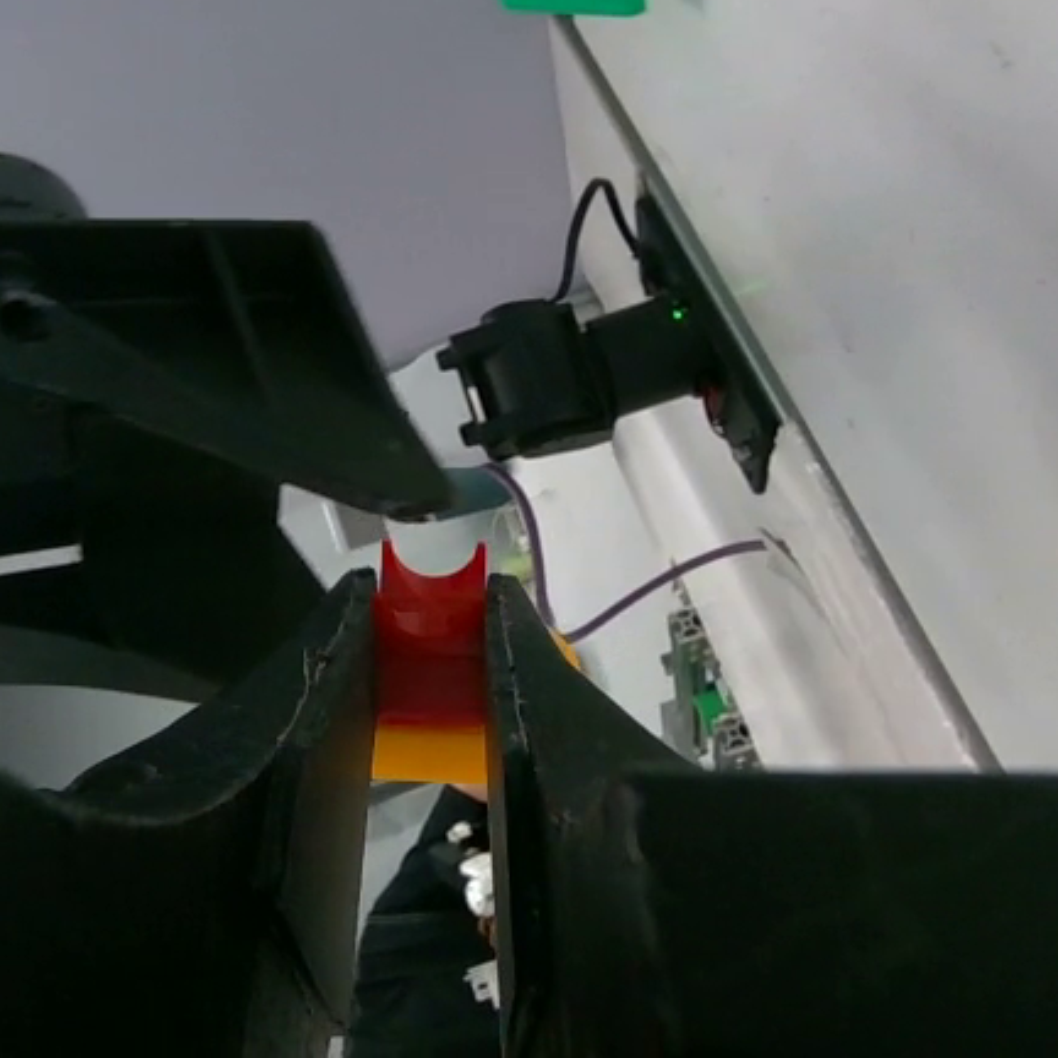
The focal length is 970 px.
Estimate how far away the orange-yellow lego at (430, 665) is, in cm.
13.5
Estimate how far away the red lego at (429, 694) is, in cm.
13.5
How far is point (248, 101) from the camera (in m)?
0.71
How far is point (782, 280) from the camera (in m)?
0.44
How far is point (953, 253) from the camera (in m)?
0.28
